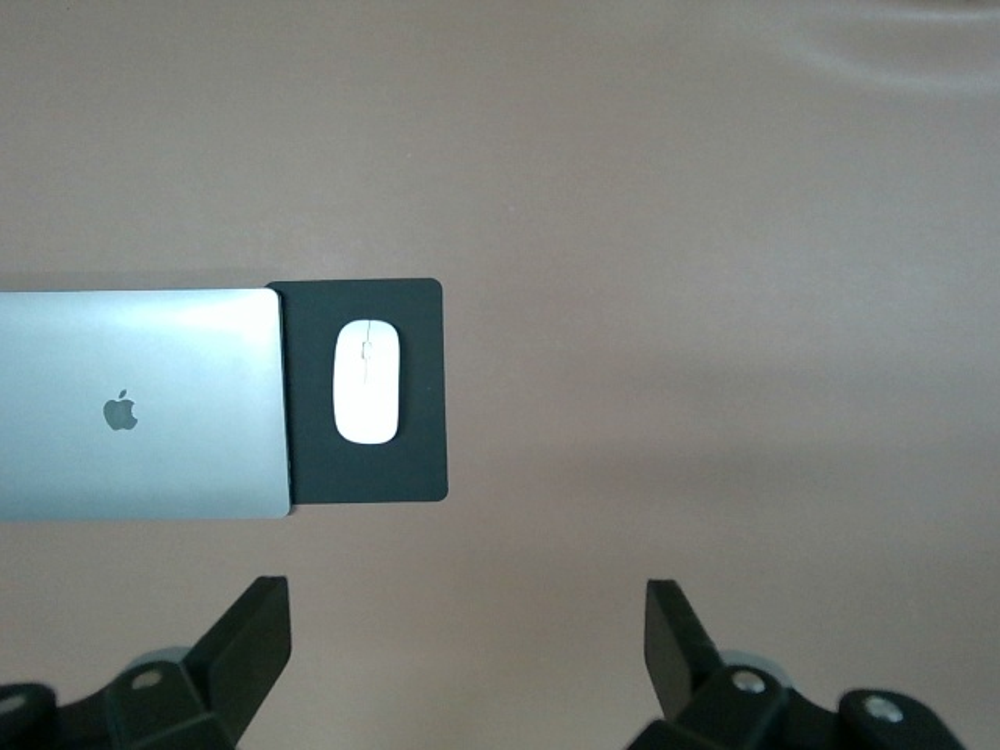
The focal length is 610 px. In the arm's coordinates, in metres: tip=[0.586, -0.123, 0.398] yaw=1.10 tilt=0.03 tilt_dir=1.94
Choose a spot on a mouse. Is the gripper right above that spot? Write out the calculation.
Mouse: pixel (366, 355)
Where the gripper would land: (486, 419)
Error right in the image: about -0.106 m
Error up in the image: about 0.063 m
Image right, in the arm's axes = (cos(yaw), sin(yaw)) = (cos(1.10), sin(1.10)) = (0.454, 0.891)
Image up, in the arm's axes = (-sin(yaw), cos(yaw)) = (-0.891, 0.454)
Move = error right * image right + error up * image up = -0.106 * (0.454, 0.891) + 0.063 * (-0.891, 0.454) = (-0.104, -0.066) m
Target = tip + move = (0.586, -0.123) + (-0.104, -0.066) = (0.482, -0.189) m
Length of the move = sqrt((-0.104)^2 + (-0.066)^2) = 0.123 m
Lined up (within 0.02 m)? 0.123 >= 0.02, so no
